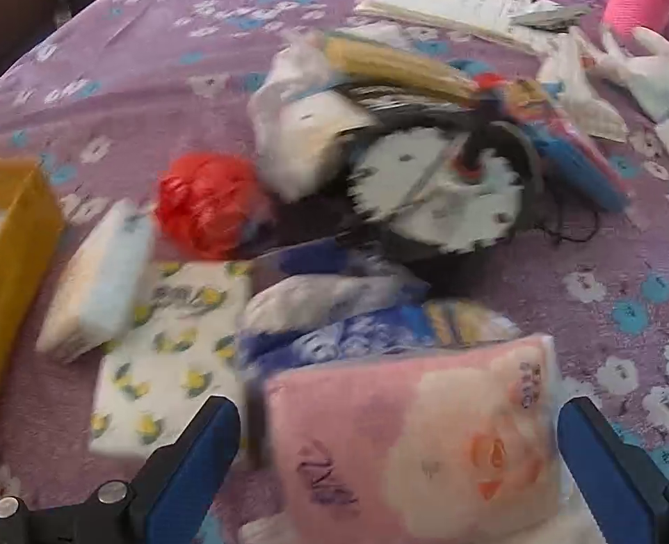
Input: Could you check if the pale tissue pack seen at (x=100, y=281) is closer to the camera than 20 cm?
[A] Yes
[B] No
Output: A
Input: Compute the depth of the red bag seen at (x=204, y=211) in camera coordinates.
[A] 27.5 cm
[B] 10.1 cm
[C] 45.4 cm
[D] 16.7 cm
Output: D
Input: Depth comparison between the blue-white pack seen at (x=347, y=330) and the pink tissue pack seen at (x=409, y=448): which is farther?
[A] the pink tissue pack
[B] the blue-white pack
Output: B
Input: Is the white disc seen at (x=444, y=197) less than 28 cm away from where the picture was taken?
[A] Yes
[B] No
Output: A
